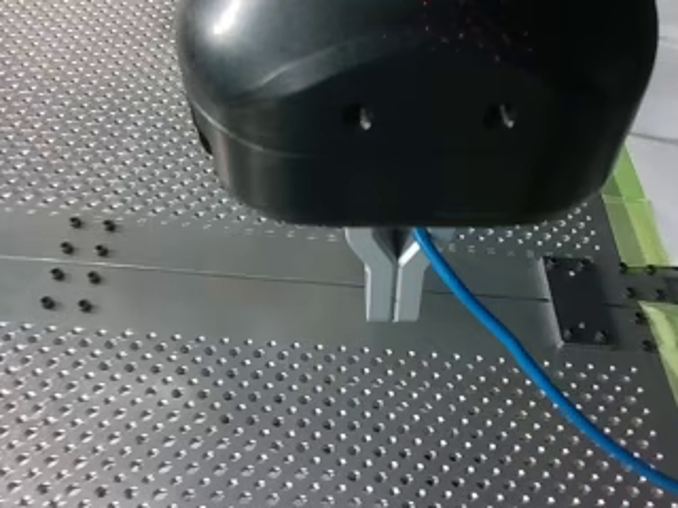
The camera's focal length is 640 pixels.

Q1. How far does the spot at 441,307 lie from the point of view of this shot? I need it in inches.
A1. Looks like 23.1in.

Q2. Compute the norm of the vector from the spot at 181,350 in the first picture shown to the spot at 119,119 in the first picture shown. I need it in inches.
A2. They're about 11.6in apart.

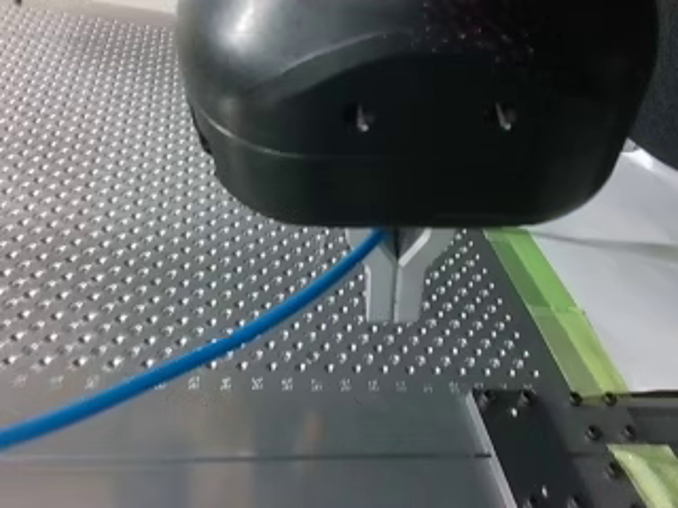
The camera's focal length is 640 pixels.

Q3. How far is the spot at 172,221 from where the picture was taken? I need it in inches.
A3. Somewhere near 21.1in.

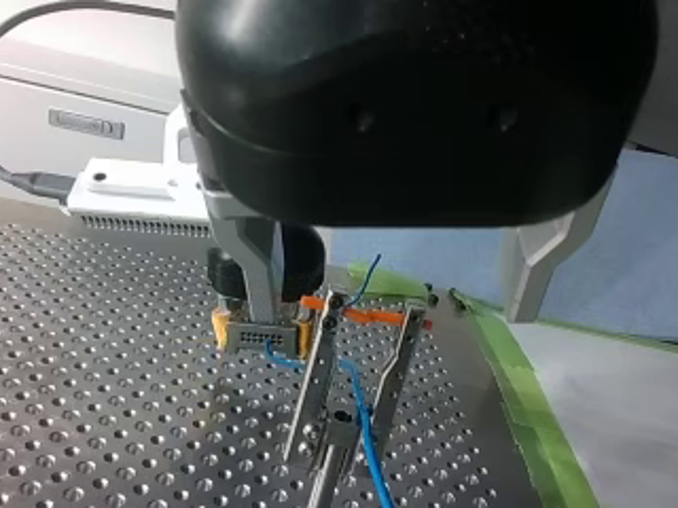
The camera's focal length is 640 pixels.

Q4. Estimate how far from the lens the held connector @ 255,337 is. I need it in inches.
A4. Its depth is about 16.4in.

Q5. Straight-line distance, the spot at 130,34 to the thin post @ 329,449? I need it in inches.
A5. Around 38.7in.

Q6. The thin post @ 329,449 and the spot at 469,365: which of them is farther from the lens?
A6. Probably the spot at 469,365.

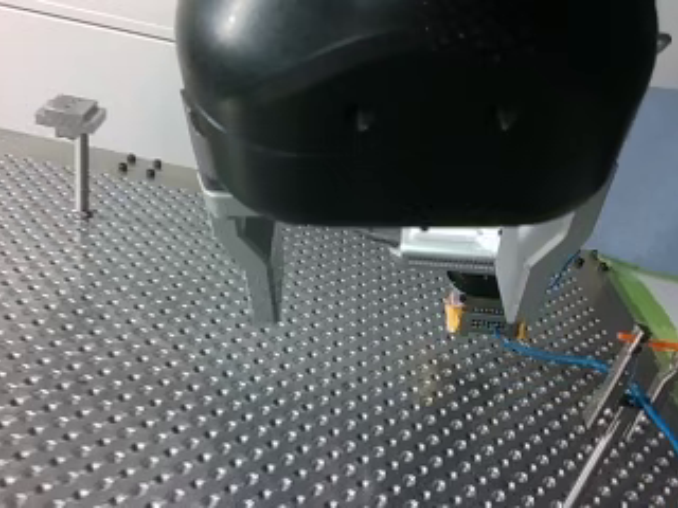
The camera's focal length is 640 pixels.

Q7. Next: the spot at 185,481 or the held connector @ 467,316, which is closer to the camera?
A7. The spot at 185,481, I think.

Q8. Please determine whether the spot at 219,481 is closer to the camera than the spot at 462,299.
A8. yes

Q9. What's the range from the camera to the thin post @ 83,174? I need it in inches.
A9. 23.1in.

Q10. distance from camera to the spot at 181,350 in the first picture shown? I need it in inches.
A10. The spot at 181,350 in the first picture shown sits about 21.0in away.

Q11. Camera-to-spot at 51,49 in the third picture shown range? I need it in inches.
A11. That's 40.5in.

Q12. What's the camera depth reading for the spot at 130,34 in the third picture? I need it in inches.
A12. 40.9in, roughly.

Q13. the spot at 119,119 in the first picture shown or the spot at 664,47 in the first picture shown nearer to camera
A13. The spot at 119,119 in the first picture shown is closer.

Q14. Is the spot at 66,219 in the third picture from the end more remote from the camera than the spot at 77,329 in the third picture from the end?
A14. yes

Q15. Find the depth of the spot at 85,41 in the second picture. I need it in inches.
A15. Maybe 30.7in.

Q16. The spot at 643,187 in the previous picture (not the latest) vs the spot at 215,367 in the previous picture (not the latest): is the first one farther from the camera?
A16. yes

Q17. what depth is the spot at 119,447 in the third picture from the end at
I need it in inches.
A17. 14.2in from the camera.

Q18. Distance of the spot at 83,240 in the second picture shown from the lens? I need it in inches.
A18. Close to 19.5in.

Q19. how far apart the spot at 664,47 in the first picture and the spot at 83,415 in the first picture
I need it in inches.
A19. ~35.6in

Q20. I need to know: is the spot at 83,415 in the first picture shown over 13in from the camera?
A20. yes

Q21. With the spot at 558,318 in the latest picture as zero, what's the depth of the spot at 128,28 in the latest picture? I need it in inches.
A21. I'd say 19.4in.

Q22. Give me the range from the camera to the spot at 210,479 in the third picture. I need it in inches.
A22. Maybe 13.5in.

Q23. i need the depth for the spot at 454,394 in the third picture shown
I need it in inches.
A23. That's 19.2in.

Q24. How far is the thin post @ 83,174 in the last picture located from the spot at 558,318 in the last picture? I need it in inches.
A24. My estimate is 18.4in.

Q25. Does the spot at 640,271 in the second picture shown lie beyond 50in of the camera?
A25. no

